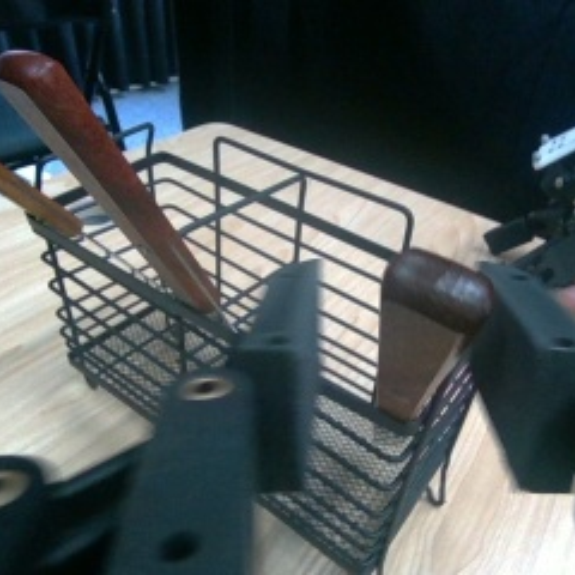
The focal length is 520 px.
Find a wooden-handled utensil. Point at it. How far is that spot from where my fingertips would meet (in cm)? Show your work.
Where the fingertips would meet: at (394, 322), depth ≈ 11.4 cm
Wooden-handled utensil: at (37, 87), depth ≈ 11.0 cm
Ahead = object depth − fingertip depth = 11.0 − 11.4 = -0.4 cm
Right of the fingertips ≈ -7.6 cm
Down from the fingertips ≈ -5.0 cm
Distance = √(ahead² + right² + down²) = √((-0.4)² + (-7.6)² + (-5.0)²) = 9.1 cm
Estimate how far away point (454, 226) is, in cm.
52.2
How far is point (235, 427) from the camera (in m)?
0.063
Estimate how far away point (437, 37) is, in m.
1.256
